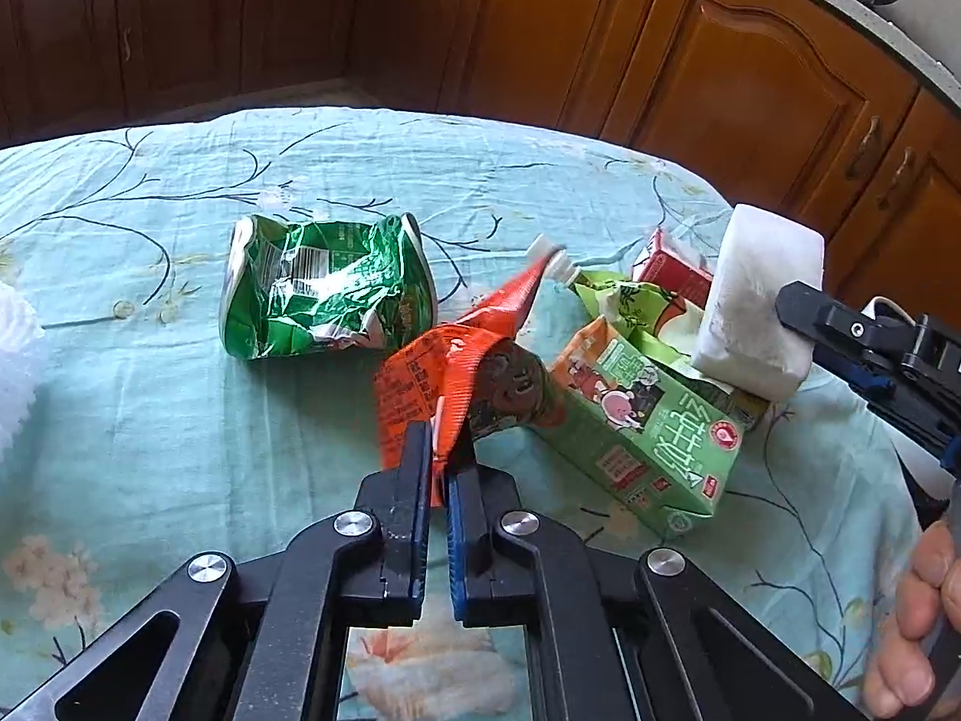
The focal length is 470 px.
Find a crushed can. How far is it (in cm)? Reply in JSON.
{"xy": [323, 287], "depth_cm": 16.8}
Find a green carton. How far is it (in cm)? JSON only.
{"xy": [637, 430], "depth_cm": 14.9}
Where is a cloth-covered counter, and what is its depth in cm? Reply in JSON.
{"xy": [109, 467], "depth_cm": 12.8}
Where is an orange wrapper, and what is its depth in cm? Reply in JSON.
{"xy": [445, 372], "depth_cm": 11.8}
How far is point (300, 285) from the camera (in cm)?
16.9
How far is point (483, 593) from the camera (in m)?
0.066
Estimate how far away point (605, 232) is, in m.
0.281
